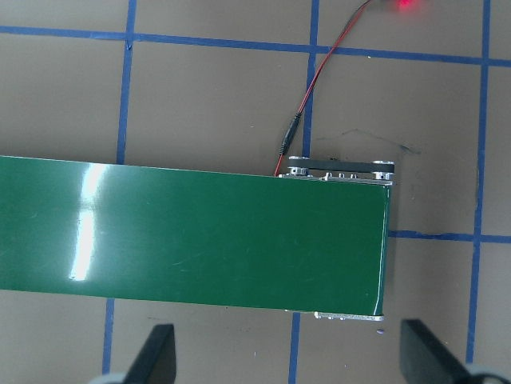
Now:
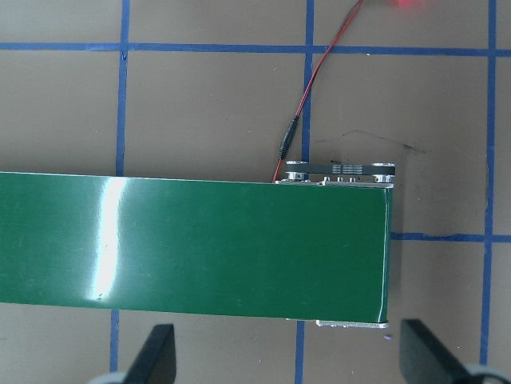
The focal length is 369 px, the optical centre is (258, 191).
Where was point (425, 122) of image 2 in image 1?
[421, 124]
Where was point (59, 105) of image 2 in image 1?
[60, 91]
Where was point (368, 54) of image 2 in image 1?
[369, 56]
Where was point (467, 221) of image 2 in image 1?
[458, 221]
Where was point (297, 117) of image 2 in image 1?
[299, 114]
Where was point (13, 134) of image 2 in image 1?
[12, 118]
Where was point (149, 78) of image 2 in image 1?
[154, 69]
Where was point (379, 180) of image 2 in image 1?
[379, 177]
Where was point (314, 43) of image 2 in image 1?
[318, 43]
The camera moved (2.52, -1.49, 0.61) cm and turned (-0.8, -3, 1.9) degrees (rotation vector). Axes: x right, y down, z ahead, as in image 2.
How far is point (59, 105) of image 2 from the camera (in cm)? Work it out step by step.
Match in image 1: (60, 91)
Lens distortion: small
Corrected for the turn = (60, 91) rotated by (0.8, 3, -1.9) degrees = (80, 94)
Disparity in x = 80 - 59 = 21 px
Pixels from centre = 80 - 258 = -178 px
Depth = (focal length * move right - pixels from centre * move ahead) / disparity = (369 * 2.52 - (-178) * 0.61) / 21 = (929.88 - (-108.58)) / 21 = 1038.46 / 21 = 49.5 cm
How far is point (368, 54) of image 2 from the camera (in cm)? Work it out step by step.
Match in image 1: (369, 56)
Lens distortion: small
Corrected for the turn = (369, 56) rotated by (0.8, 3, -1.9) degrees = (386, 44)
Disparity in x = 386 - 368 = 18 px
Pixels from centre = 386 - 258 = 128 px
Depth = (focal length * move right - pixels from centre * move ahead) / disparity = (369 * 2.52 - 128 * 0.61) / 18 = (929.88 - 78.08) / 18 = 851.8 / 18 = 47.3 cm
